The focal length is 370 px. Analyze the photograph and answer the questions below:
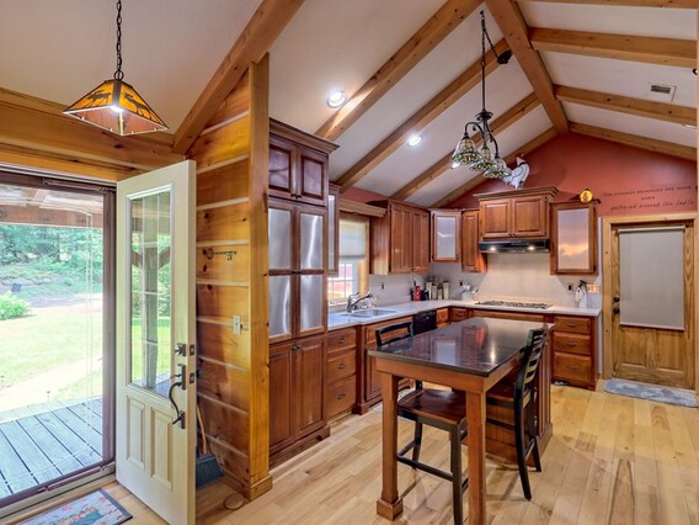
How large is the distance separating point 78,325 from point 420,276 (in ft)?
14.8

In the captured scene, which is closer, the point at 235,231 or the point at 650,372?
the point at 235,231

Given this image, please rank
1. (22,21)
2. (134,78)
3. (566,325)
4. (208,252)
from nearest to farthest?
(22,21), (134,78), (208,252), (566,325)

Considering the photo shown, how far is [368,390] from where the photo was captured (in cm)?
385

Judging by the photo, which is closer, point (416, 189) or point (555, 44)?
point (555, 44)

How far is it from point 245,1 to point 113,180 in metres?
1.50

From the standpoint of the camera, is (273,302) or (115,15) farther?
(273,302)

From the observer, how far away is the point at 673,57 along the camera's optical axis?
7.85 feet

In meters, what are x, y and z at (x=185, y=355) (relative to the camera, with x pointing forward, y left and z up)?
(2.11, 0.91, -0.52)

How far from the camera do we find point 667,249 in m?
4.37

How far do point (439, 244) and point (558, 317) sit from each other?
191 cm

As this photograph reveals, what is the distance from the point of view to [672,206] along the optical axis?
14.1ft

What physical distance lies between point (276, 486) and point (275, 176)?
219cm

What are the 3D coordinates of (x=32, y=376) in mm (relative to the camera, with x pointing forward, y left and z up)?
(2980, 2443, -880)

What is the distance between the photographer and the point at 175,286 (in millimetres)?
2176

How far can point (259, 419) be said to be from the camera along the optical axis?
2.48 meters

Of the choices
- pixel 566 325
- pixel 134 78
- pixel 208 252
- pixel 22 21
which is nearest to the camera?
pixel 22 21

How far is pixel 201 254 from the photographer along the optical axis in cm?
285

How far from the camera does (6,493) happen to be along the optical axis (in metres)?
2.45

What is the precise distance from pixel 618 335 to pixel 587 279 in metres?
0.80

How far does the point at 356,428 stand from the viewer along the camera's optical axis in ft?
11.3

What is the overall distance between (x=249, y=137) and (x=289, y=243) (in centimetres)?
84

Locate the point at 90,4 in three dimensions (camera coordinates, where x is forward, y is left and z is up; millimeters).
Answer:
(1928, 1300, 1297)
